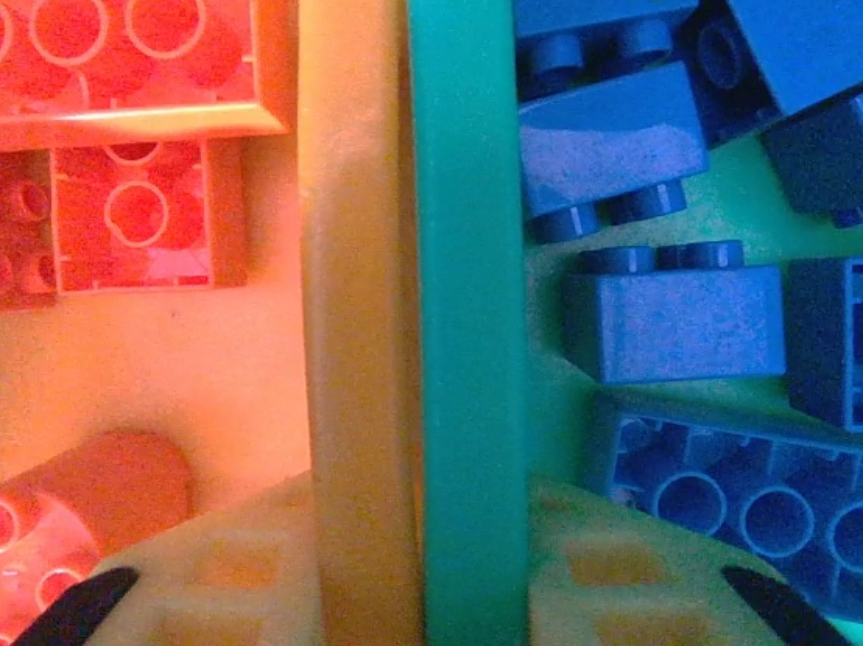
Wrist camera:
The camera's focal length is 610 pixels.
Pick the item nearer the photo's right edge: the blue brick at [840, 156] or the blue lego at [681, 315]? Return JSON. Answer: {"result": "the blue brick"}
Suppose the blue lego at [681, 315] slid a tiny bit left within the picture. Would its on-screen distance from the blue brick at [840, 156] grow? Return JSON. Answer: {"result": "yes"}
